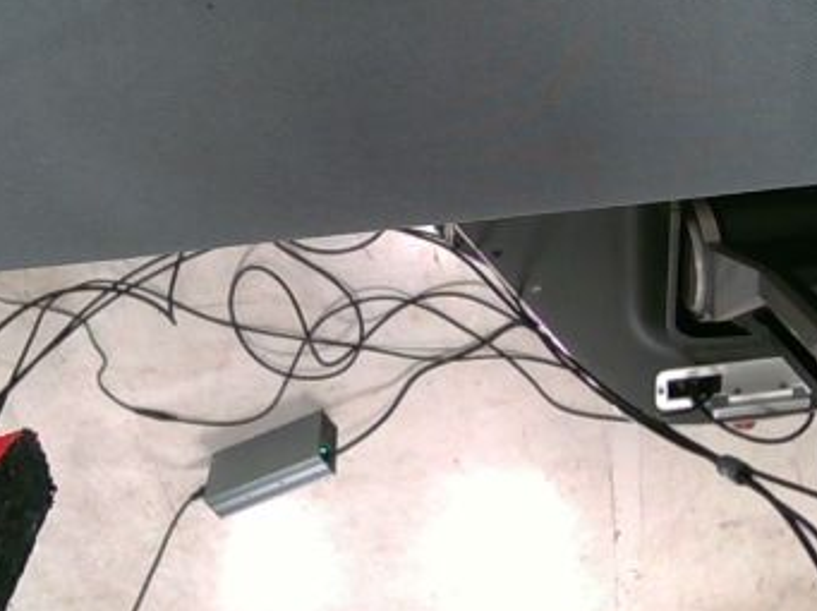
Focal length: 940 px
1. In this image, is the small grey box @ column 288, row 456 narrower than 0.54 ft? (Y/N)
Y
2. What is the longest dimension of the small grey box @ column 288, row 456?
My estimate is 0.8 ft.
